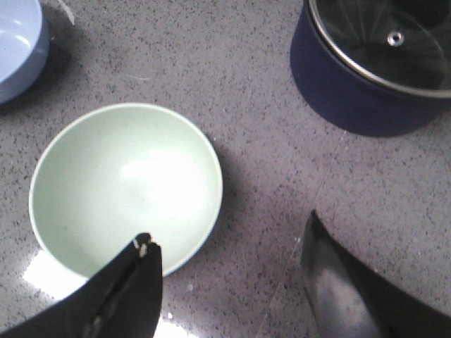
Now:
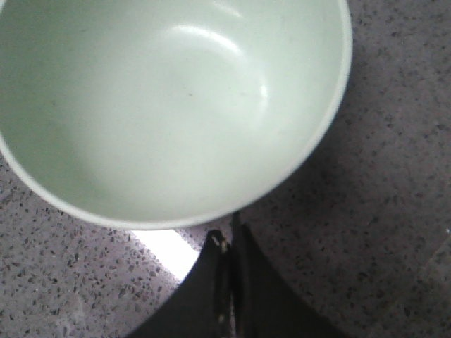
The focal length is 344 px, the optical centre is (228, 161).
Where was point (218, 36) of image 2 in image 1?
[152, 162]
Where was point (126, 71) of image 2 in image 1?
[101, 195]
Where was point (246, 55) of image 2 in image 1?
[171, 170]
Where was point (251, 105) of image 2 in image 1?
[180, 197]
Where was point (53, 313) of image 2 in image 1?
out of view
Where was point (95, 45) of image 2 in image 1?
[81, 187]
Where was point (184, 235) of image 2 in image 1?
hidden
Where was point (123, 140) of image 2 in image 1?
[111, 237]
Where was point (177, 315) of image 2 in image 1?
on the gripper
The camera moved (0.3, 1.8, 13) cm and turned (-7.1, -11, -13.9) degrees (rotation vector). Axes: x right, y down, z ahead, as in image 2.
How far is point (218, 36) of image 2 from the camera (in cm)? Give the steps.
In image 1: (152, 162)
Lens distortion: small
With the camera's turn undone = (152, 162) rotated by (7.1, 11, 13.9) degrees = (225, 110)
Shift in y = 110 - 36 = 74 px
Pixels from centre = 110 - 161 = -51 px
Depth = (focal length * move down - pixels from centre * move ahead) / shift = (344 * 1.8 - (-51) * 13) / 74 = (619.2 - (-663)) / 74 = 1282.2 / 74 = 17.3 cm
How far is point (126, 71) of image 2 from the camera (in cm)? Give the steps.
In image 1: (101, 195)
Lens distortion: small
With the camera's turn undone = (101, 195) rotated by (7.1, 11, 13.9) degrees = (172, 130)
Shift in y = 130 - 71 = 59 px
Pixels from centre = 130 - 161 = -31 px
Depth = (focal length * move down - pixels from centre * move ahead) / shift = (344 * 1.8 - (-31) * 13) / 59 = (619.2 - (-403)) / 59 = 1022.2 / 59 = 17.3 cm
